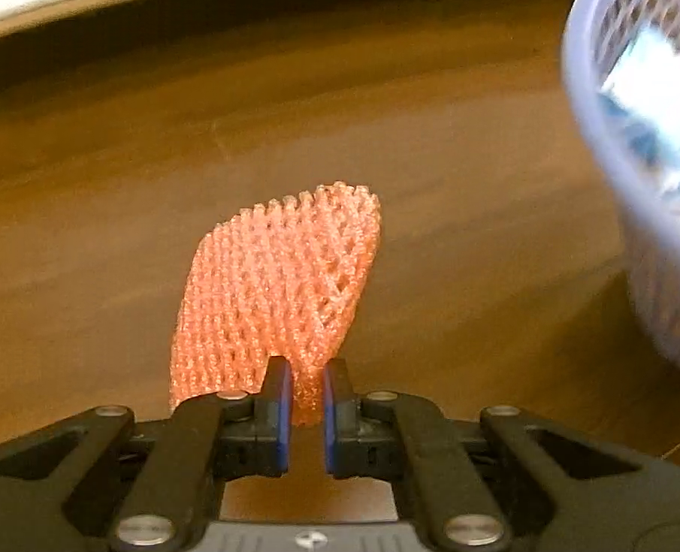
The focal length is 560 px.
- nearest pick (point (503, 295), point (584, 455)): Point (584, 455).
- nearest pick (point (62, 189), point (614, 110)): Point (614, 110).
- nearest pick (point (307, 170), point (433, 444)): Point (433, 444).
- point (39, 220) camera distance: 41.6 centimeters.
